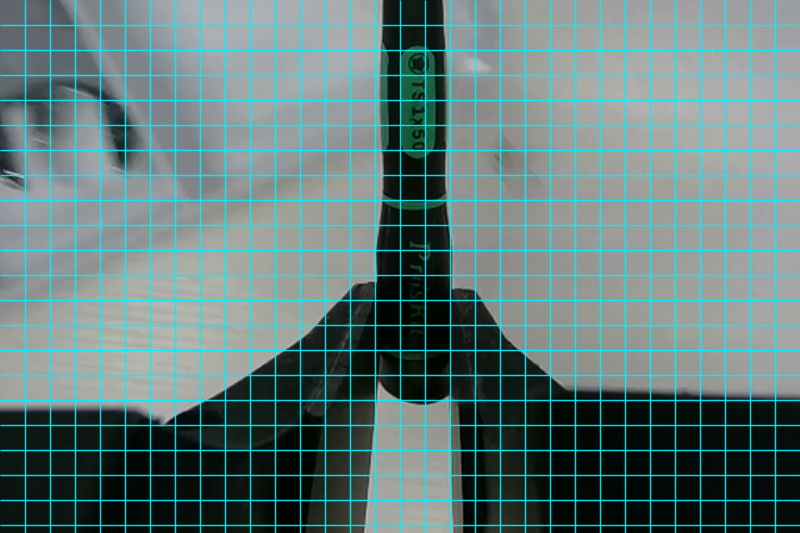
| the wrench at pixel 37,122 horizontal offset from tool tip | 12.0 centimeters to the left |
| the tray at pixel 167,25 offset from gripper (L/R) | 7.8 centimeters to the left |
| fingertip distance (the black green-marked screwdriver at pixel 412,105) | 5.1 centimeters |
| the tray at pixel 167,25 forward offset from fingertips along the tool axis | 9.0 centimeters |
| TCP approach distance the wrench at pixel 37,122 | 6.9 centimeters |
